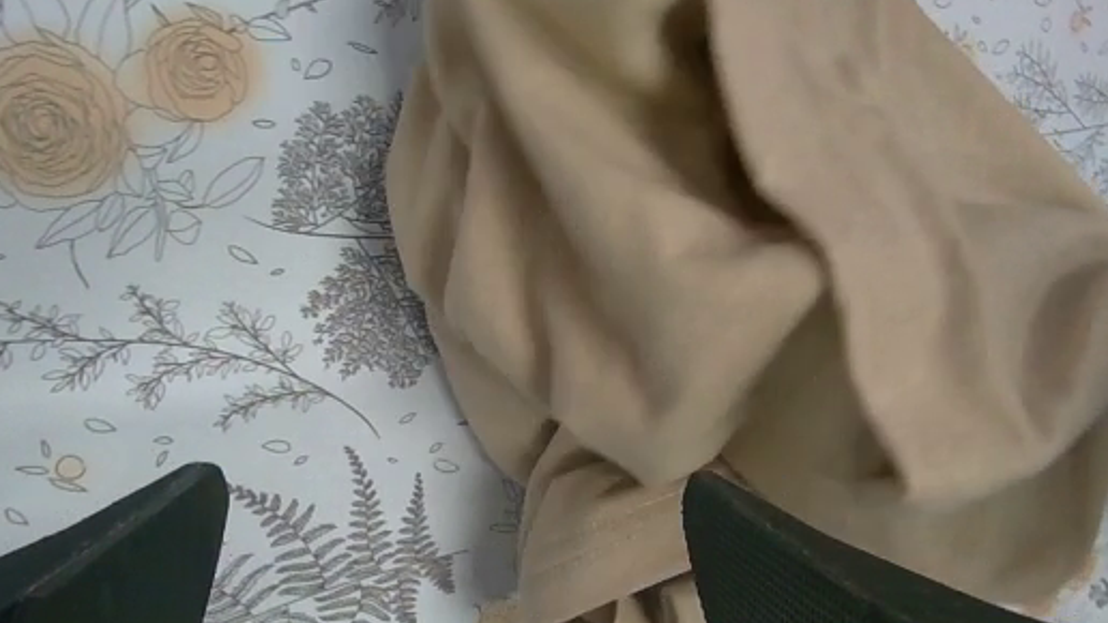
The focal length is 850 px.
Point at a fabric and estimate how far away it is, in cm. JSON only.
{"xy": [718, 213], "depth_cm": 19.2}
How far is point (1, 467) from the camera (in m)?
0.226
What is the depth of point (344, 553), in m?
0.278
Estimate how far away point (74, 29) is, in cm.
20.9
